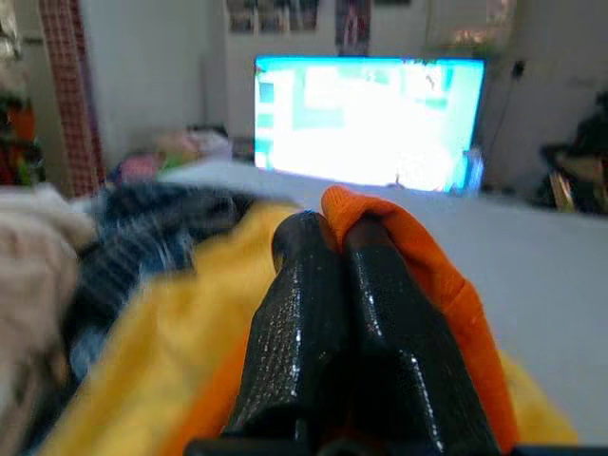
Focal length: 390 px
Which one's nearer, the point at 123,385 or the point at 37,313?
the point at 123,385
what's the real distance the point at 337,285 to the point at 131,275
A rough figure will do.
around 19 cm
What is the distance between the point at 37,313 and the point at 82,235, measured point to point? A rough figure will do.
around 5 cm
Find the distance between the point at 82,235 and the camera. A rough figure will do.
around 24 cm
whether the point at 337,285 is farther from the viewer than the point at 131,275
no
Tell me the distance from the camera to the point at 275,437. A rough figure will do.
around 6 cm
